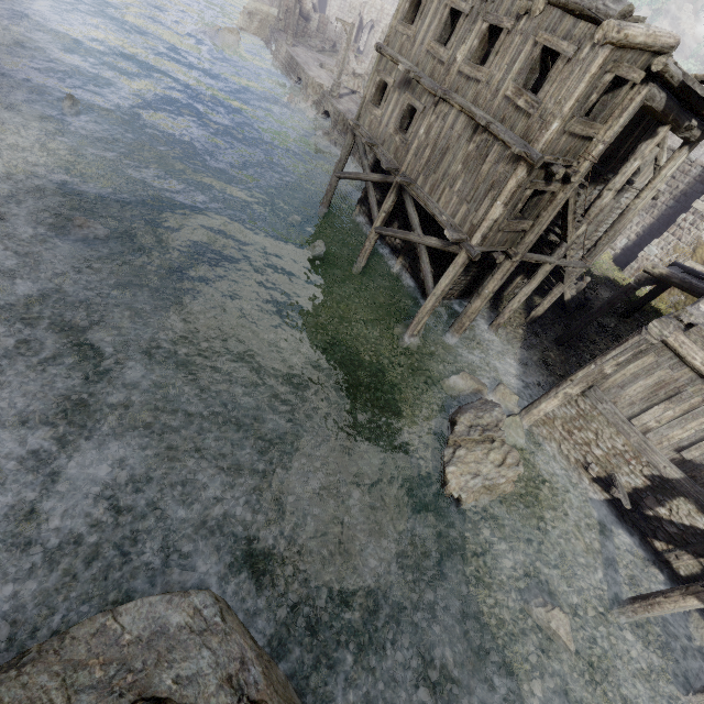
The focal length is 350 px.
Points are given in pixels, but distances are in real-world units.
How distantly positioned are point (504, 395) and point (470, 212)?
21.3 feet

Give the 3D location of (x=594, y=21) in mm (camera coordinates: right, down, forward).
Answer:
(5467, -7450, 7934)

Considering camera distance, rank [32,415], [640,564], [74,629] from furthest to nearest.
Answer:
[640,564], [32,415], [74,629]

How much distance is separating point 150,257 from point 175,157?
888cm

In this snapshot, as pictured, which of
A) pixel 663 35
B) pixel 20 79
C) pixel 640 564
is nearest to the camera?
pixel 663 35

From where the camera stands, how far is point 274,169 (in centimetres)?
2095

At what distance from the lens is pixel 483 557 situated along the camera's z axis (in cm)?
911

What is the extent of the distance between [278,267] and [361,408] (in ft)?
24.0

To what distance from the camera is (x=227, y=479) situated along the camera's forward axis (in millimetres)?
8336

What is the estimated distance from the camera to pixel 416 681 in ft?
22.8

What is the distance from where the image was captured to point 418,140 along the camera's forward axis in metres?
12.7

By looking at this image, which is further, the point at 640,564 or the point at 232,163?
the point at 232,163

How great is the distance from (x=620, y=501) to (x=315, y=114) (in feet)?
109

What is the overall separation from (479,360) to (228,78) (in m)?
31.8

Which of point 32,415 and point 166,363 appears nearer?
point 32,415

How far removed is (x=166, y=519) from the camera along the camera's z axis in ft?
24.1

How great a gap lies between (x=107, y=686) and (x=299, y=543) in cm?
393

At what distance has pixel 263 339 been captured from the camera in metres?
11.8

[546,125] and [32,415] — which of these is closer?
[32,415]

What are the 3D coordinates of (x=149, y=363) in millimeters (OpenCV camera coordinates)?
(-5563, 317, 9648)

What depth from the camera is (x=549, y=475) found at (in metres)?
11.4

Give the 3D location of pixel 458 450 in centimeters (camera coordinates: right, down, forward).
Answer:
(288, 267, 955)

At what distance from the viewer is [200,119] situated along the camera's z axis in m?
22.3
